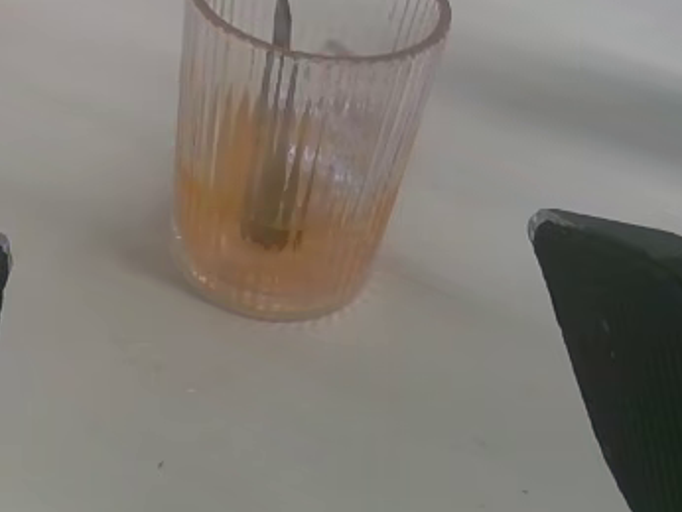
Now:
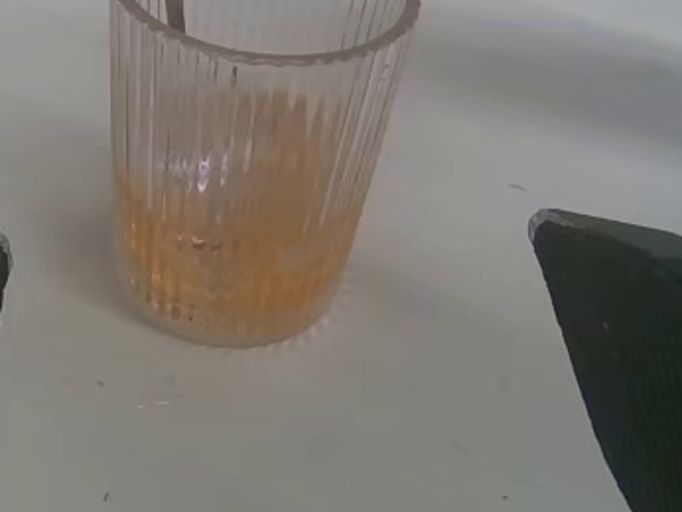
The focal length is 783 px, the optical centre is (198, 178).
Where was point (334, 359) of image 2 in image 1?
[366, 341]
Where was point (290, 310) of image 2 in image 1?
[328, 294]
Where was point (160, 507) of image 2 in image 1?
[205, 454]
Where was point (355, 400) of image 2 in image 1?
[384, 377]
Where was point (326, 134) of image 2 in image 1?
[366, 132]
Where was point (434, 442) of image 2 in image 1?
[455, 416]
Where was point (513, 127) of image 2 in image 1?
[543, 148]
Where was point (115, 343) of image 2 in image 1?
[169, 316]
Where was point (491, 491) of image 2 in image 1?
[505, 460]
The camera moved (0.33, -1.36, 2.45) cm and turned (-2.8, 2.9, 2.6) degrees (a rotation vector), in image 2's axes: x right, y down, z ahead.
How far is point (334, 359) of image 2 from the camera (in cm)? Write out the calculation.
Match in image 1: (366, 341)
Lens distortion: small
Corrected for the turn = (366, 341) rotated by (2.8, -2.9, -2.6) degrees = (330, 293)
Disparity in y = 293 − 359 = -66 px
Pixels from centre = 293 − 178 = 115 px
Depth = (focal length × move down − pixels from centre × move ahead) / disparity = (783 × (-1.36) − 115 × 2.45) / (-66) = (-1064.88 − 281.75) / (-66) = -1346.63 / (-66) = 20.4 cm
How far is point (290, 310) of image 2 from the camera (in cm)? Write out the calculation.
Match in image 1: (328, 294)
Lens distortion: small
Corrected for the turn = (328, 294) rotated by (2.8, -2.9, -2.6) degrees = (291, 249)
Disparity in y = 249 − 310 = -61 px
Pixels from centre = 249 − 178 = 71 px
Depth = (focal length × move down − pixels from centre × move ahead) / disparity = (783 × (-1.36) − 71 × 2.45) / (-61) = (-1064.88 − 173.95) / (-61) = -1238.83 / (-61) = 20.3 cm
